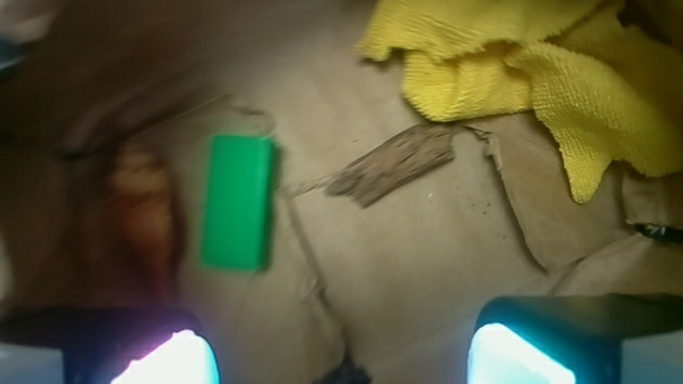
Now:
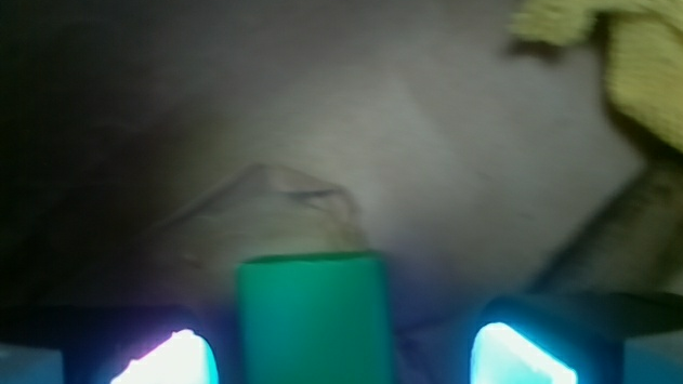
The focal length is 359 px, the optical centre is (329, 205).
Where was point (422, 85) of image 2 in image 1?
[316, 71]
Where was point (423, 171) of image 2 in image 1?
[309, 112]
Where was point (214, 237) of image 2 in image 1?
[203, 127]
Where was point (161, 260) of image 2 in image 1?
[174, 134]
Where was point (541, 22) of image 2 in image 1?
[368, 49]
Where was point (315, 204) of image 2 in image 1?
[254, 119]
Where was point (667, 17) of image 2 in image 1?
[425, 53]
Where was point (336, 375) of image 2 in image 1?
[247, 186]
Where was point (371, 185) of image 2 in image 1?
[283, 115]
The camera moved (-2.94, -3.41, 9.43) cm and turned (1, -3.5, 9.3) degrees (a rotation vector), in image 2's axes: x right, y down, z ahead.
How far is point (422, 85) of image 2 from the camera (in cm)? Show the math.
Match in image 1: (316, 71)
Lens distortion: small
Without the rotation = (316, 71) rotated by (-1, 3.5, -9.3) degrees = (317, 80)
Parallax in x = 317 - 422 = -105 px
Pixels from centre = 317 - 329 = -12 px
Depth = (focal length * move right - pixels from centre * move ahead) / parallax = (359 * (-2.94) - (-12) * 9.43) / (-105) = (-1055.46 - (-113.16)) / (-105) = -942.3 / (-105) = 9.0 cm
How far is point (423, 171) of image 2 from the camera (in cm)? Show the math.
Match in image 1: (309, 112)
Lens distortion: small
Without the rotation = (309, 112) rotated by (-1, 3.5, -9.3) degrees = (317, 122)
Parallax in x = 317 - 423 = -106 px
Pixels from centre = 317 - 329 = -12 px
Depth = (focal length * move right - pixels from centre * move ahead) / parallax = (359 * (-2.94) - (-12) * 9.43) / (-106) = (-1055.46 - (-113.16)) / (-106) = -942.3 / (-106) = 8.9 cm
